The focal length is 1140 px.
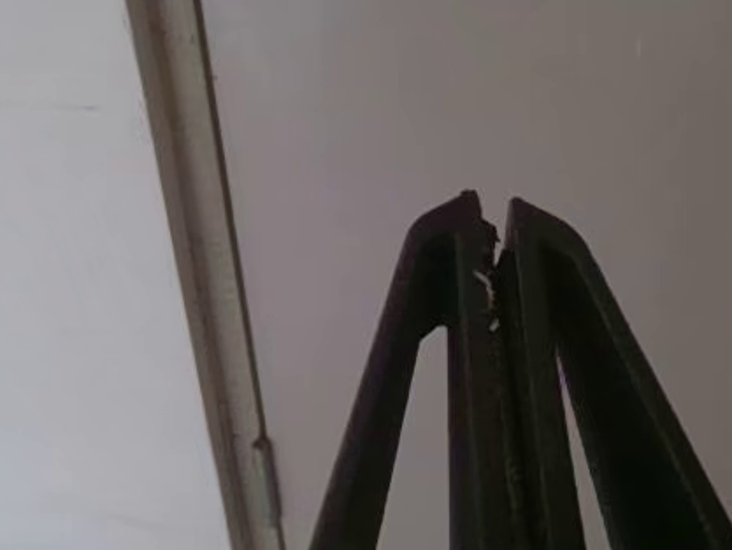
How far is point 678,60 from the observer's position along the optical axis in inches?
26.19

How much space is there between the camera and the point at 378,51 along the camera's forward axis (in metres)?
0.693

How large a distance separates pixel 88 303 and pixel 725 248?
0.438 m

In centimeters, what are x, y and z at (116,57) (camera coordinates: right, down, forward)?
(-14.8, -13.0, 68.5)

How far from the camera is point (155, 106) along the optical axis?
71.3 cm

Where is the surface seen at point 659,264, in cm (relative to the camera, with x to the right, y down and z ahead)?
(19.6, -0.7, 75.8)

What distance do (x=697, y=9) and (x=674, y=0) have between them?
0.014 m

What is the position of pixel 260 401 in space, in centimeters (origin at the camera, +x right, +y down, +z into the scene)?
(-8.2, 9.9, 90.1)

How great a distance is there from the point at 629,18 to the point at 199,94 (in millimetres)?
270

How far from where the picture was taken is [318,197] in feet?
2.519

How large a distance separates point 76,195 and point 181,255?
81 mm

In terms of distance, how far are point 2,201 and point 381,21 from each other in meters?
0.283

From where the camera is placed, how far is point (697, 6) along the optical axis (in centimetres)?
64.4

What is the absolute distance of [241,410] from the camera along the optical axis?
2.979ft

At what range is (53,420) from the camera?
89.8cm

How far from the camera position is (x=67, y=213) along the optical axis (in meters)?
0.765

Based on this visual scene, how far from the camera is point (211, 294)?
2.744 feet
